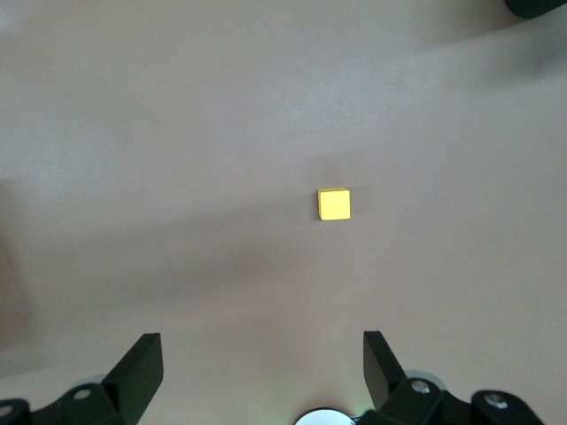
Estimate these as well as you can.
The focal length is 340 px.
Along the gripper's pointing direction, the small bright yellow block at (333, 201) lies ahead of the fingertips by 43 cm.
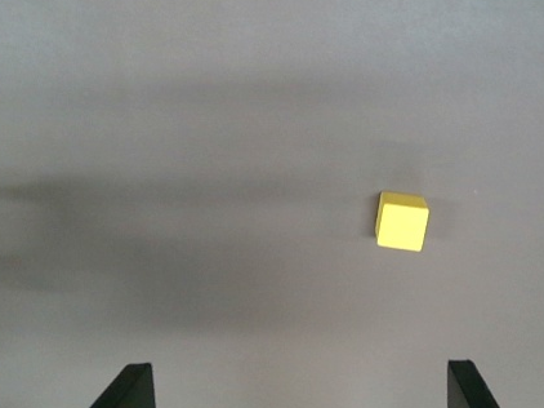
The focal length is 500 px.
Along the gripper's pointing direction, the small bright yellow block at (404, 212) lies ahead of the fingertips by 38 cm.
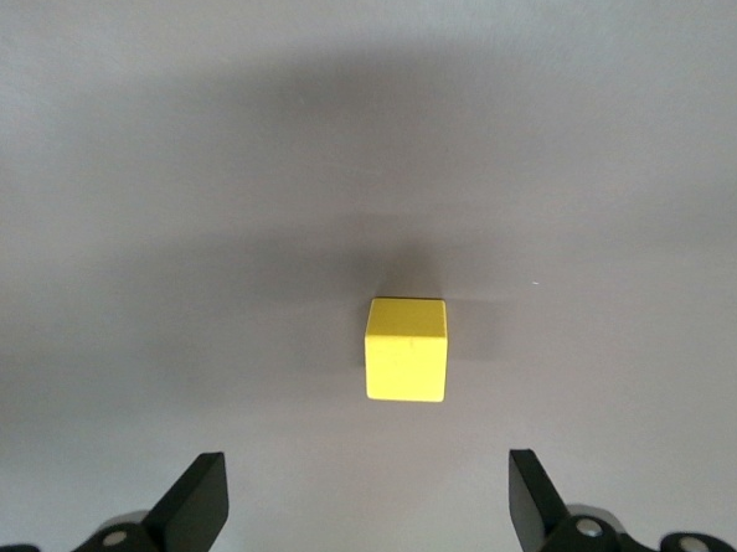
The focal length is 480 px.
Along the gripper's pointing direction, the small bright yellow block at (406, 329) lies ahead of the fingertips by 13 cm.
